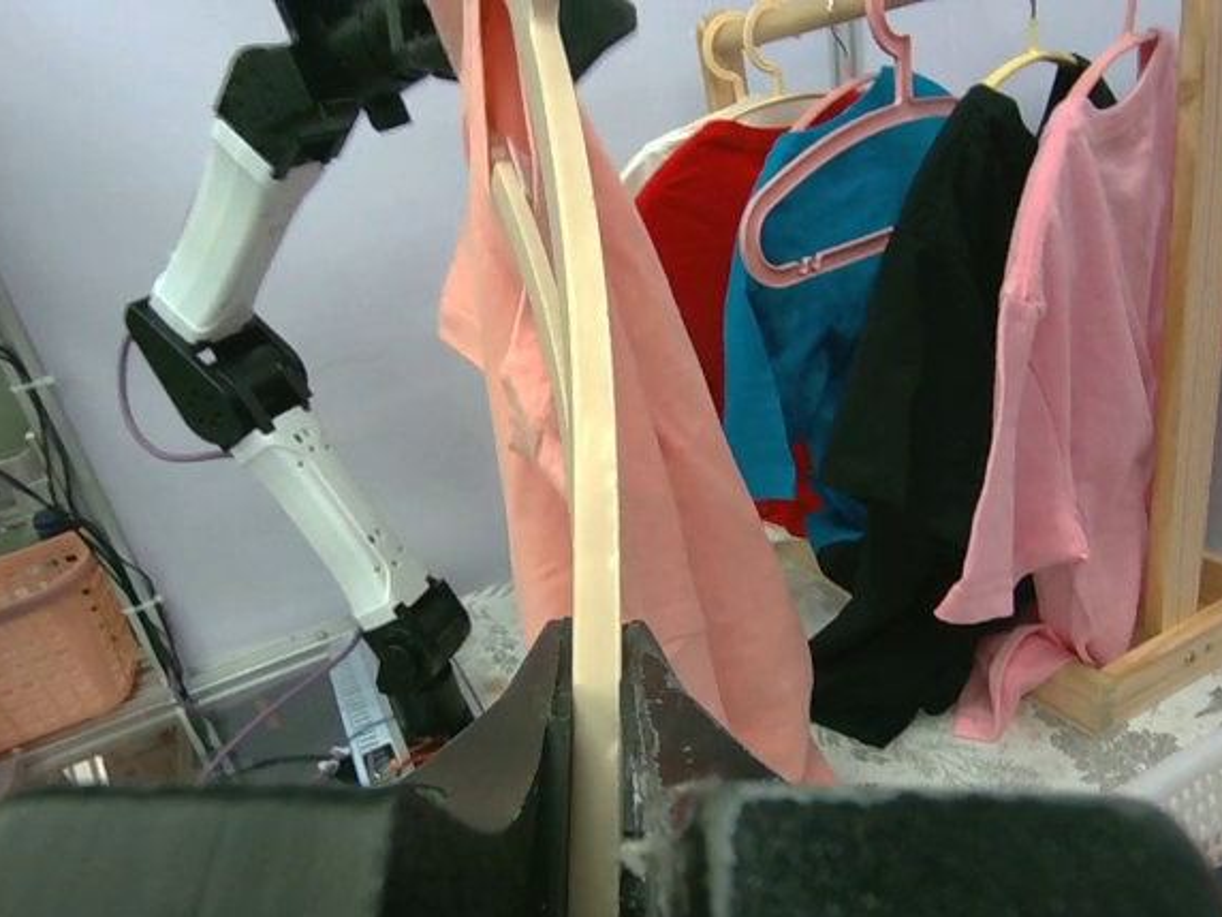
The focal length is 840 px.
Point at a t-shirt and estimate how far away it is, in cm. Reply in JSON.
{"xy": [915, 417], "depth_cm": 54.6}
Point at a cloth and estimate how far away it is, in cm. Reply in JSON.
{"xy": [791, 336], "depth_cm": 76.4}
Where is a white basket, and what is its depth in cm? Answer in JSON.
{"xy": [1218, 785], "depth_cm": 49.4}
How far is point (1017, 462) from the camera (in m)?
0.533
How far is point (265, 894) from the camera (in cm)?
3.2
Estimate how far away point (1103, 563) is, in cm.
64.1
